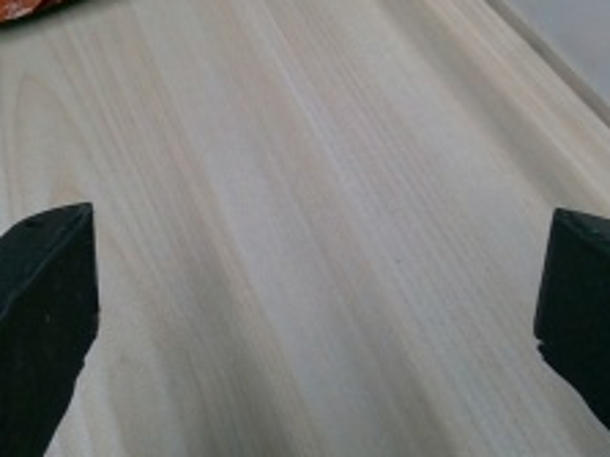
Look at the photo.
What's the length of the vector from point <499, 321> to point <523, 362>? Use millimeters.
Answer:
10 millimeters
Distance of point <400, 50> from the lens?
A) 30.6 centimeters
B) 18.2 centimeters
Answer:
B)
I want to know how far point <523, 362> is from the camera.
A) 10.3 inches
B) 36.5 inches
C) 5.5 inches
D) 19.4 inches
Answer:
C)
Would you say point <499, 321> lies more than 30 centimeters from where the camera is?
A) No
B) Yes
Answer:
A)
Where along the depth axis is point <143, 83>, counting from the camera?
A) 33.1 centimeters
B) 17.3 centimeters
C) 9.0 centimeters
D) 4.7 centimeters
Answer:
B)
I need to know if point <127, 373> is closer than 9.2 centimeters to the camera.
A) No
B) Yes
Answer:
A)
